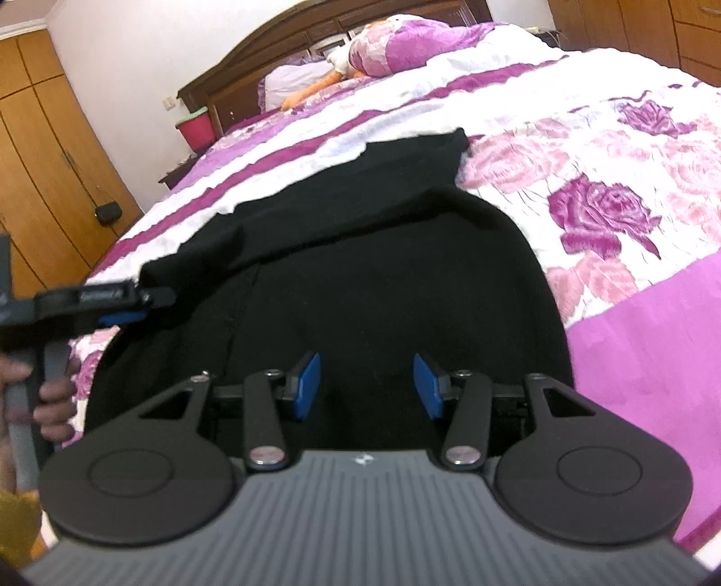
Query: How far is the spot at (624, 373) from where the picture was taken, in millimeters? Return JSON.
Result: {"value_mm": 121}
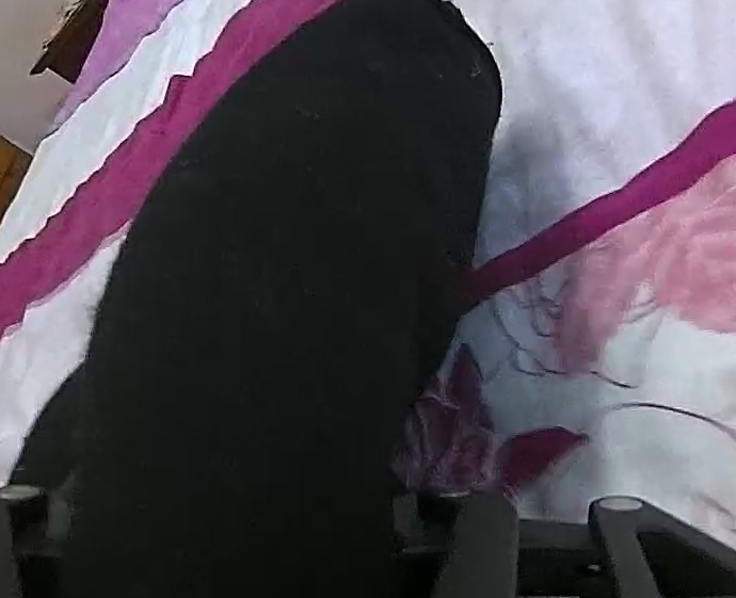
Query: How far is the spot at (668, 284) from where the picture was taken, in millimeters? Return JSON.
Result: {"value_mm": 179}
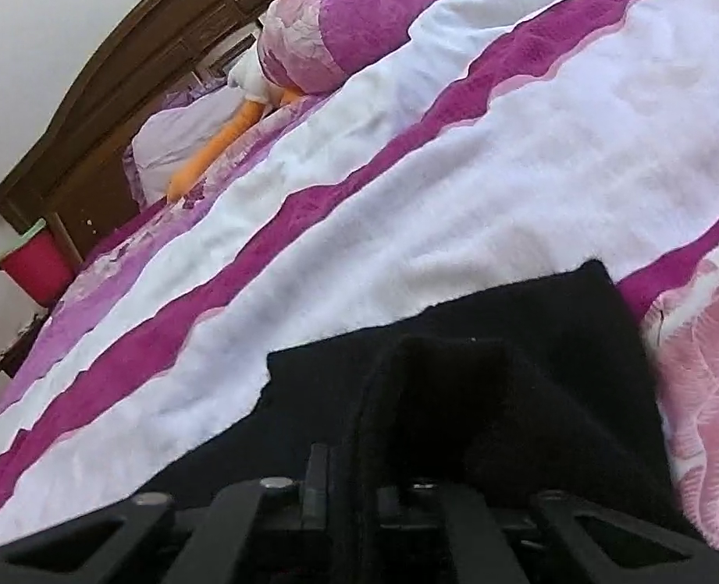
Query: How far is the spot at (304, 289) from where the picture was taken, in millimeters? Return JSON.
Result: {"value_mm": 276}
